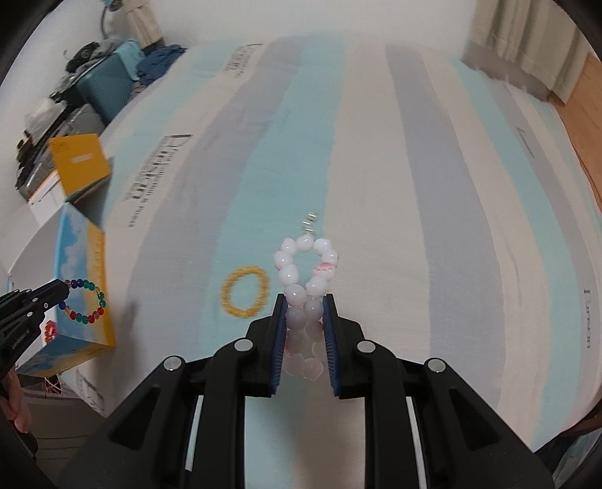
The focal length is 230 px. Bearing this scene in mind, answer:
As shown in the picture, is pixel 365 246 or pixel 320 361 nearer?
pixel 320 361

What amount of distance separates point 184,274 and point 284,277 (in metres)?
0.238

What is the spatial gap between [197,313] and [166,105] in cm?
67.2

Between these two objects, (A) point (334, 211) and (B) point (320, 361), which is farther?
(A) point (334, 211)

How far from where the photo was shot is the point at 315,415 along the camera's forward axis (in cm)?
21.6

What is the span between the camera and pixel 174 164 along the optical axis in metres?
0.404

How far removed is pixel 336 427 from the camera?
0.682ft

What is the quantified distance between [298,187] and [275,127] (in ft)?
0.587

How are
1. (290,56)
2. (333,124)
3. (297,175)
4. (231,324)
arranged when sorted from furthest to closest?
(290,56) → (333,124) → (297,175) → (231,324)

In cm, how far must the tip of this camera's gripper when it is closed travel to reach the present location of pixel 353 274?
16.9

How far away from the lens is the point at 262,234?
320 mm

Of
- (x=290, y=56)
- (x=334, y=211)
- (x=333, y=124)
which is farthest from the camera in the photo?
(x=290, y=56)

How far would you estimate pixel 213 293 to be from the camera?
28.2 cm

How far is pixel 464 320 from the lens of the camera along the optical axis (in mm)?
252

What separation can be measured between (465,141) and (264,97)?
1.688 feet

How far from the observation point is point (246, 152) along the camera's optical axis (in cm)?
40.3

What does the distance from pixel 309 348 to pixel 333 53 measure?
0.877 m

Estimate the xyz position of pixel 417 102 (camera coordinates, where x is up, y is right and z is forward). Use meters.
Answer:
(0.383, 0.299, 0.485)

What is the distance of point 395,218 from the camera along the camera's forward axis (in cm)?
32.6

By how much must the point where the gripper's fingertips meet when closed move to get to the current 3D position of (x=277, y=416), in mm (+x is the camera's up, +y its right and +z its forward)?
(-165, -35, 87)

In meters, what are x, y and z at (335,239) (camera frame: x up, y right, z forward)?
(0.008, 0.040, 0.312)

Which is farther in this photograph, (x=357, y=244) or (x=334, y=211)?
(x=334, y=211)

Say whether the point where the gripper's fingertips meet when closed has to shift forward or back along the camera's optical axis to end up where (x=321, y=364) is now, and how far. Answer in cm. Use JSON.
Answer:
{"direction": "back", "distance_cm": 1.8}

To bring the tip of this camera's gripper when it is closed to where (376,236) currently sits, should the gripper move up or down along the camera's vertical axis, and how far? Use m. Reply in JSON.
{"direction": "up", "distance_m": 0.048}

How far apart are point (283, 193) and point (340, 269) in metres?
0.149

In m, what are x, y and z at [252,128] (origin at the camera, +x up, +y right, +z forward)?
(0.250, -0.115, 0.441)

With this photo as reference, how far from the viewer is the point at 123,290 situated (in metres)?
0.281
